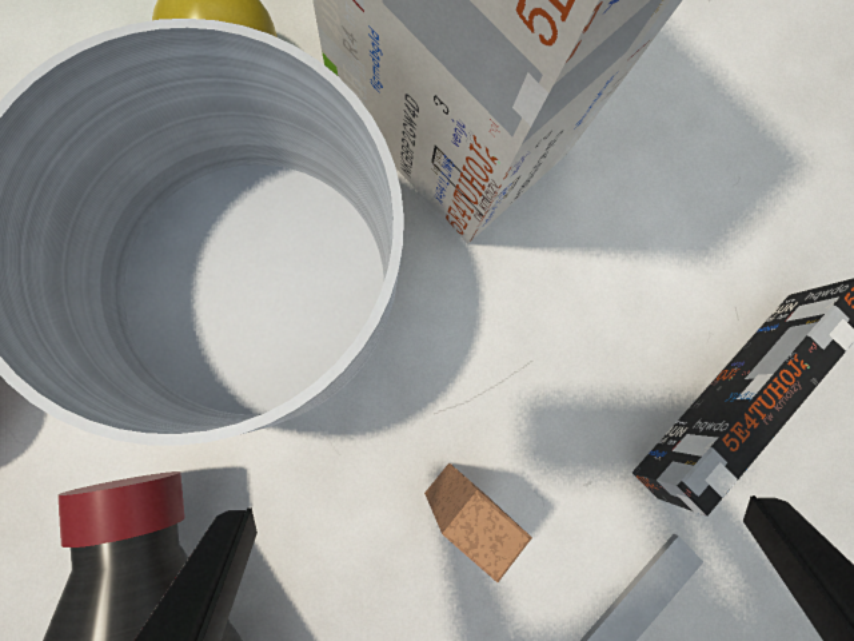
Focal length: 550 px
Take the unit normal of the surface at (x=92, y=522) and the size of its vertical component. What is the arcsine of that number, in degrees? 86
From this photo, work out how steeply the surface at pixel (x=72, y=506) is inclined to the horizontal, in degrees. 25
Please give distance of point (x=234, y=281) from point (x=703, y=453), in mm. 160
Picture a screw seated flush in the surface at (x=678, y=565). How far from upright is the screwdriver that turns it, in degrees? 0
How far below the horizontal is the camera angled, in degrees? 81
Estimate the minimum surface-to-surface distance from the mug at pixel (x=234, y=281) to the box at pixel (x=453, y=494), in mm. 42
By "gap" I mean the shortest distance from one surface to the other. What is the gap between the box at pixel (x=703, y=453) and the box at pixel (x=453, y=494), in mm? 52
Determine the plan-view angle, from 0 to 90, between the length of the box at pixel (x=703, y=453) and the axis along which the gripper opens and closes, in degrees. 43
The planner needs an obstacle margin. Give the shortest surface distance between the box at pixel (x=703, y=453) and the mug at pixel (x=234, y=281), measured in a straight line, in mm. 99
